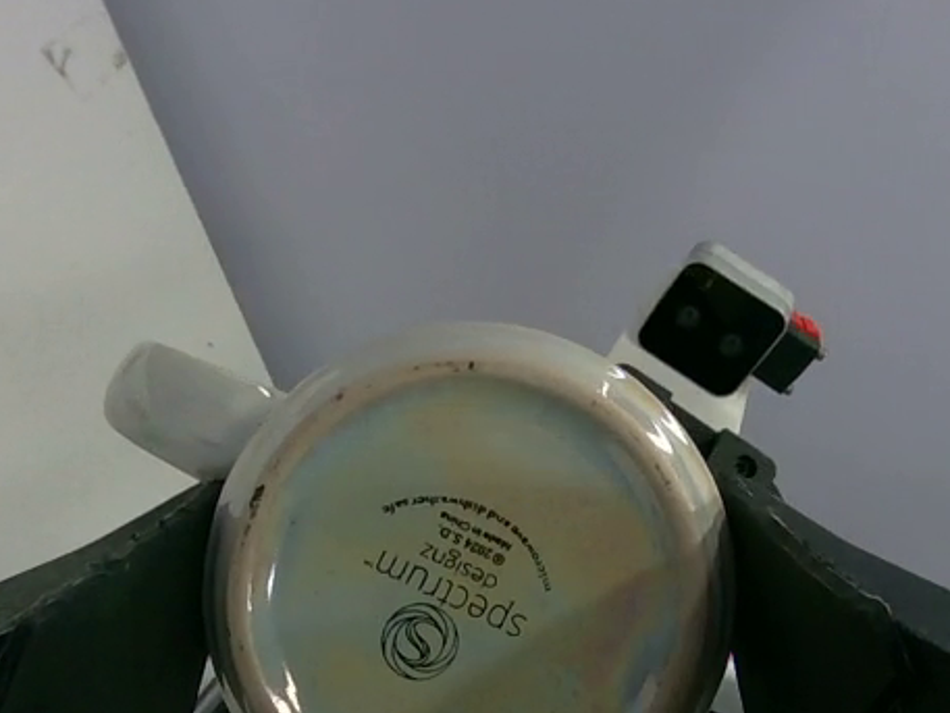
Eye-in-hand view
How far to the left or right of where the gripper is pointing is the white cup? Use cm. Tell me briefly. Roughly 0.2 centimetres to the right.
